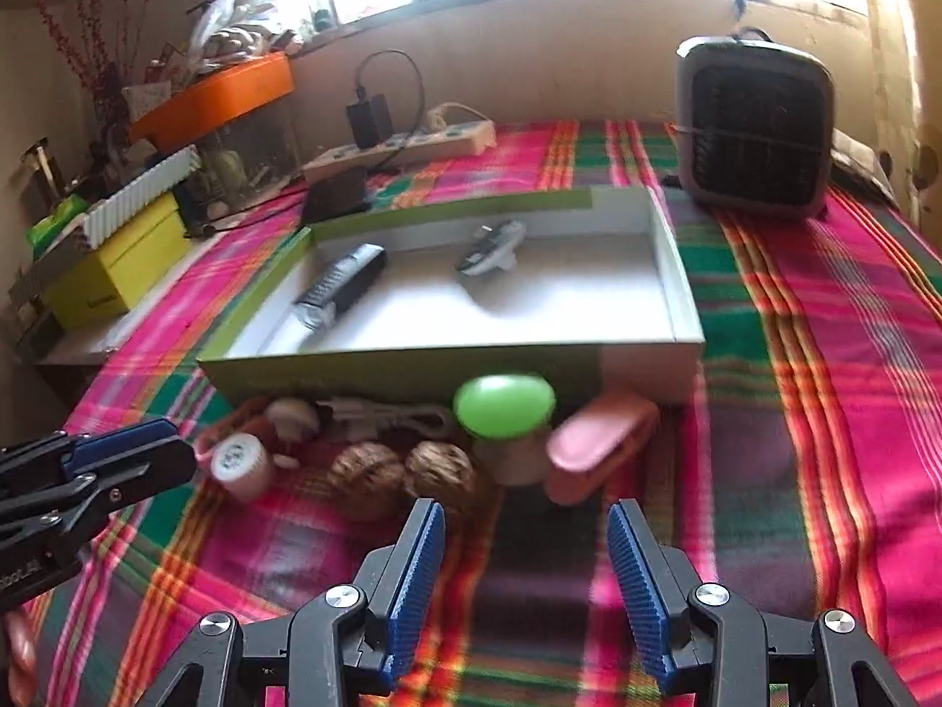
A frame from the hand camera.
**Question:** Does reaching the power strip at pixel (467, 139) with the camera take a longer move than reaching the green ball at pixel (498, 407)?
**Answer:** yes

**Question:** Dragging both straight at the camera, does the power strip at pixel (467, 139) reach it before the green ball at pixel (498, 407)?
**Answer:** no

